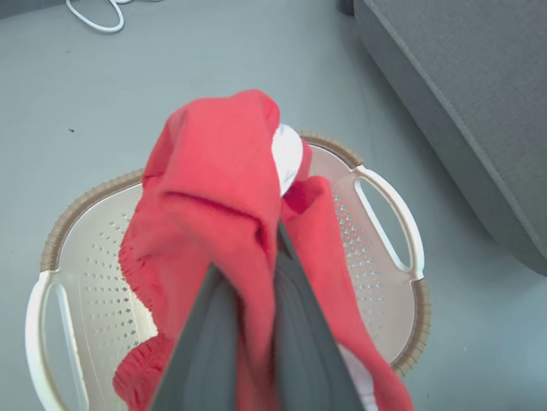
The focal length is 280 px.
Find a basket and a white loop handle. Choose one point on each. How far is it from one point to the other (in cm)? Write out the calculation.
Basket: at (106, 317), depth ≈ 26.6 cm
White loop handle: at (365, 173), depth ≈ 26.1 cm
Difference across the image ≈ 28.5 cm
Depth difference = 26.6 − 26.1 = 0.5 cm
Total distance = √(difference across the image² + depth difference²) = √(28.5² + 0.5²) = 28.5 cm
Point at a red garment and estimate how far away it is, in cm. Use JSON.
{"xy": [210, 209], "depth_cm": 7.6}
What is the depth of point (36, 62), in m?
0.44
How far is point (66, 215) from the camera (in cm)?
22.0
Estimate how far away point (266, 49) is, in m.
0.52
